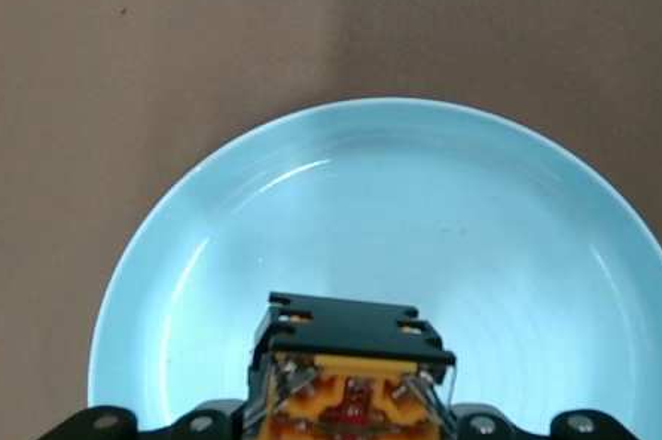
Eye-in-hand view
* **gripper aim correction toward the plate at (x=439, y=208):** right: 1.0 inches, up: 2.0 inches
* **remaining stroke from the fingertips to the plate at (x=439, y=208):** 0.8 inches
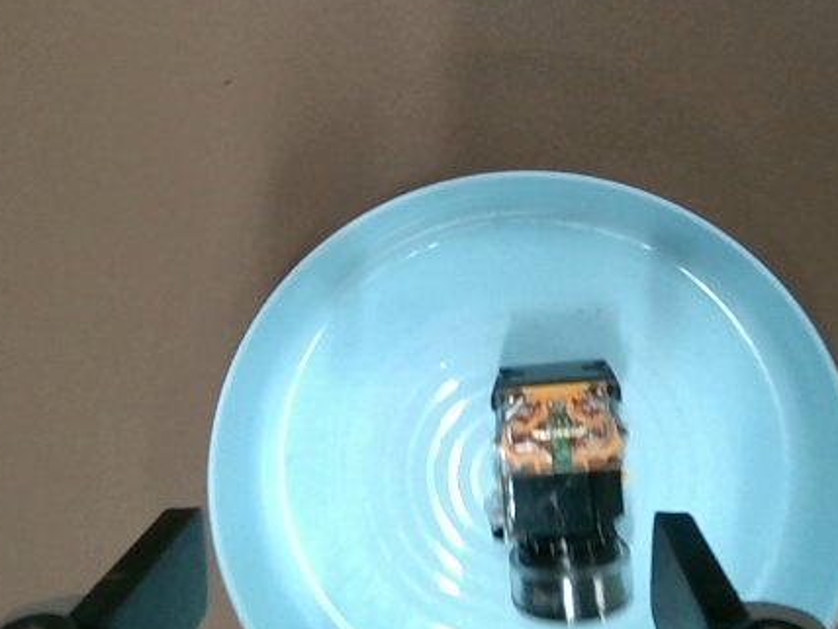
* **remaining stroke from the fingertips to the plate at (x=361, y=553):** 2.5 inches
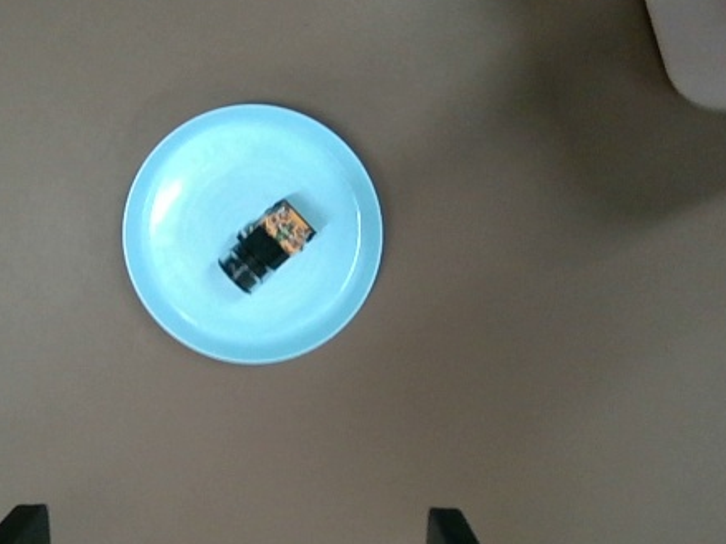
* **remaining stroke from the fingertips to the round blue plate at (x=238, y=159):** 11.9 inches
